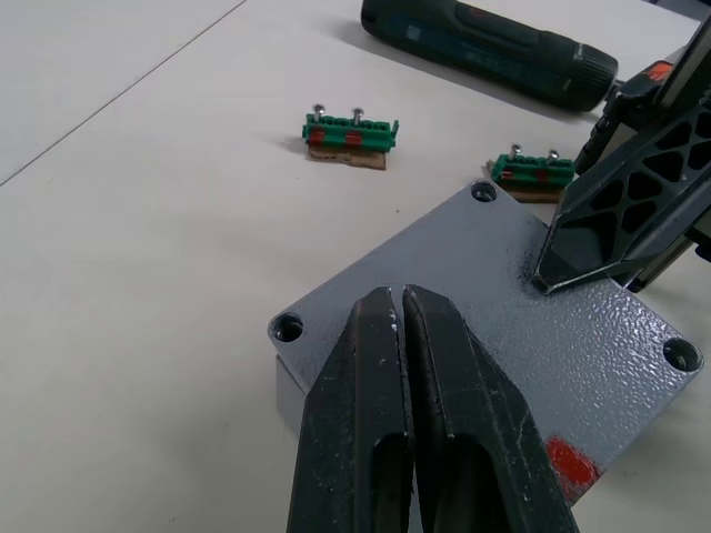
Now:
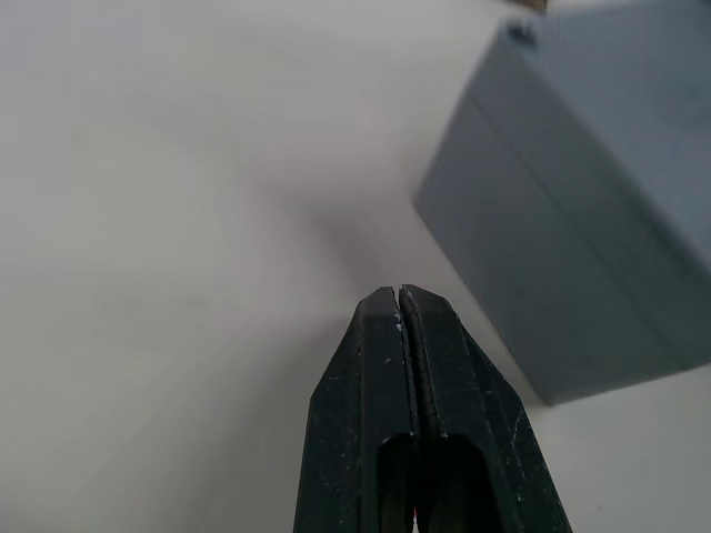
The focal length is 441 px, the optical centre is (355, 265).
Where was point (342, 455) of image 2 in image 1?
on the gripper
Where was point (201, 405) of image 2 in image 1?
out of view
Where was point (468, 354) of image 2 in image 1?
on the gripper
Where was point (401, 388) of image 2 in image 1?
on the gripper
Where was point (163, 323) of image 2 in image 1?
out of view
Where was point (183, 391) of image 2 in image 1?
out of view
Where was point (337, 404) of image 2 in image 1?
on the gripper
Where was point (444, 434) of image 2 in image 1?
on the gripper
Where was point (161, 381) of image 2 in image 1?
out of view
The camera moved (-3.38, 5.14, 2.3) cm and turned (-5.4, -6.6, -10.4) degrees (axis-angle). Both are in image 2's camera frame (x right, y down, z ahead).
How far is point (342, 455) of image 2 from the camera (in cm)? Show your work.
Match in image 1: it moves with the camera, so can't triangulate
Estimated depth ≈ 5.6 cm
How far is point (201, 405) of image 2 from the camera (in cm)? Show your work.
Match in image 1: out of view, so can't triangulate
Estimated depth ≈ 9.1 cm
